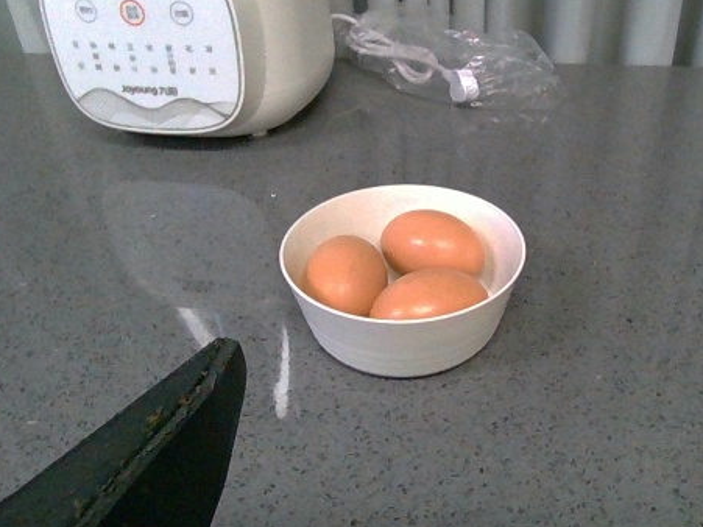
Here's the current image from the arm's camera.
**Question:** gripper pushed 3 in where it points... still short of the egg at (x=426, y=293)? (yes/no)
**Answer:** Yes

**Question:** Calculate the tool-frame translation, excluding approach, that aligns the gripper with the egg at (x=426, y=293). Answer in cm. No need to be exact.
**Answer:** Left 1 cm and down 10 cm

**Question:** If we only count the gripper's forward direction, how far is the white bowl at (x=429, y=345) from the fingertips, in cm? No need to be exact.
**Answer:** 13 cm

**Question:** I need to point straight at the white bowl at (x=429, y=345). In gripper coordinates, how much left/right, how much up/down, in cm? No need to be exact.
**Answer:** Left 1 cm and down 11 cm

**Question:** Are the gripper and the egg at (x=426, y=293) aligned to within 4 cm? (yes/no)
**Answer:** No

